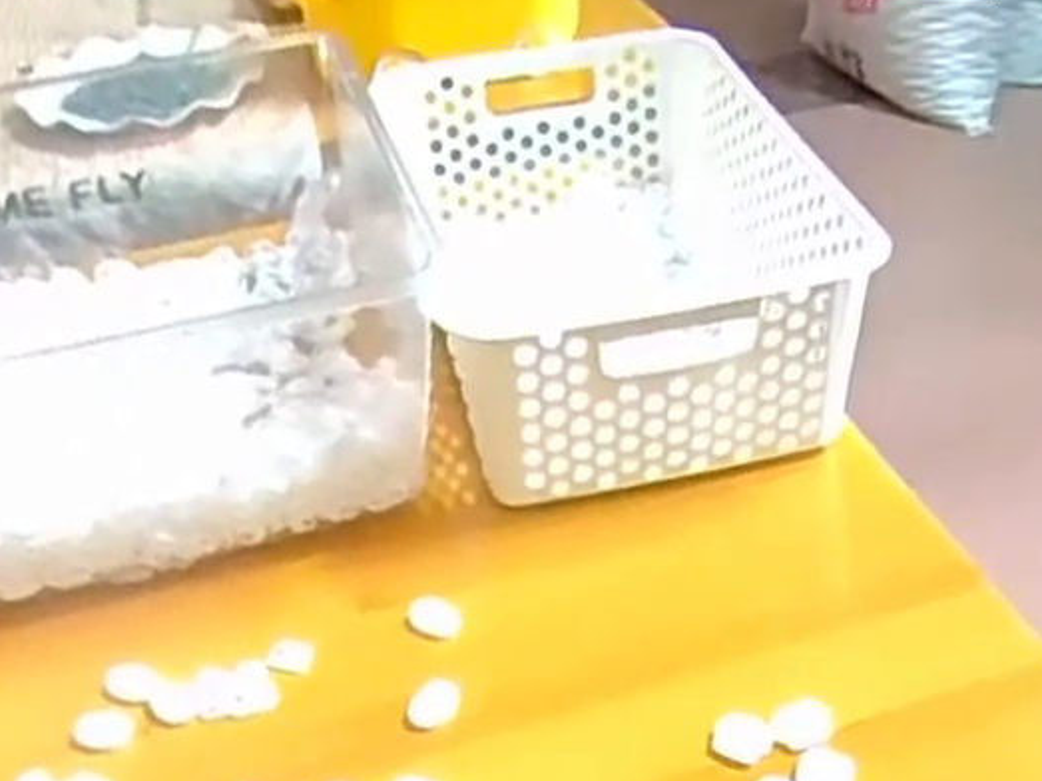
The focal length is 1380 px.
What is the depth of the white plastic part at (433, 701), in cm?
56.2
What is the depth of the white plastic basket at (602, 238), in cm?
74.6
